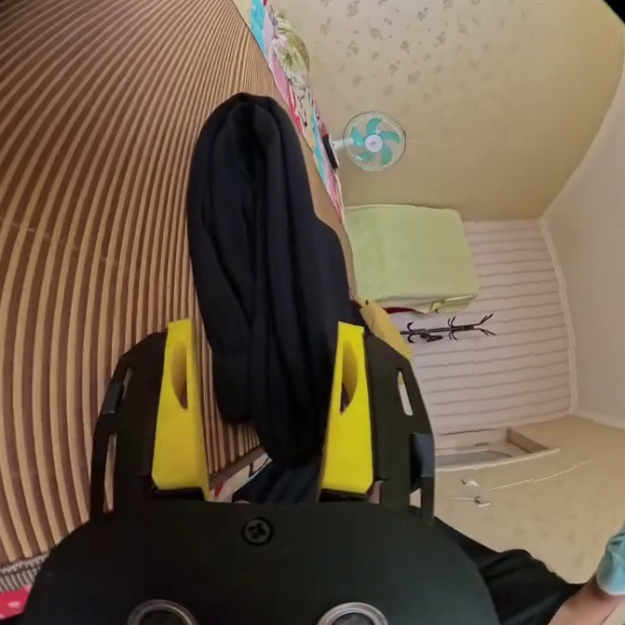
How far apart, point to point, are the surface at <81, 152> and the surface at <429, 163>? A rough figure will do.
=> 2.3 metres
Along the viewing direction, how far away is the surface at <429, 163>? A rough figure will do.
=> 1.8 metres
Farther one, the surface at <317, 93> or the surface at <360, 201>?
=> the surface at <360, 201>
